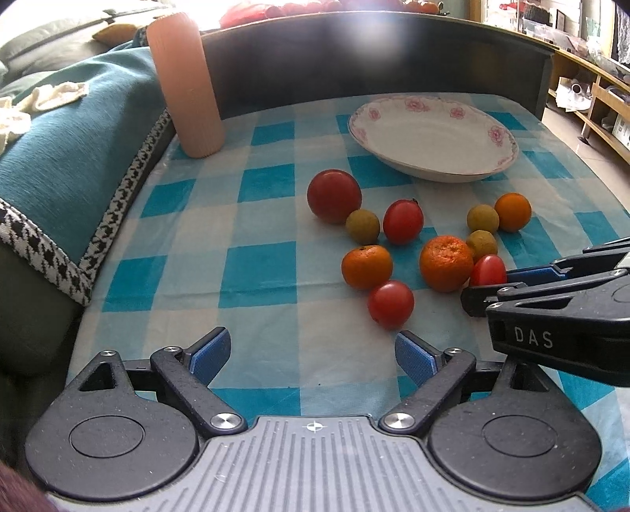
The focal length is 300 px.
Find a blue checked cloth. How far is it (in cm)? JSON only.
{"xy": [219, 240], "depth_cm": 23.8}
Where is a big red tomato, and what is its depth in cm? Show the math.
Position in the image: (333, 194)
Edges: (314, 213), (353, 177)
Size in pixels = √((353 - 314)² + (213 - 177)²) = 53 px
True size ≈ 4.1 cm
Depth = focal length · true size / size in pixels = 300 · 4.1 / 53 = 23.2 cm
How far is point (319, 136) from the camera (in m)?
0.332
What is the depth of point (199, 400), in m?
0.068
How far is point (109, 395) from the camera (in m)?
0.060
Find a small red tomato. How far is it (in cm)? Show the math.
Position in the image: (390, 301)
Edges: (375, 320), (407, 286)
Size in pixels = √((407 - 375)² + (320 - 286)²) = 47 px
True size ≈ 2.8 cm
Depth = focal length · true size / size in pixels = 300 · 2.8 / 47 = 17.9 cm
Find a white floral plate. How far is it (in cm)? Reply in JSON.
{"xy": [436, 139], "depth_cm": 29.4}
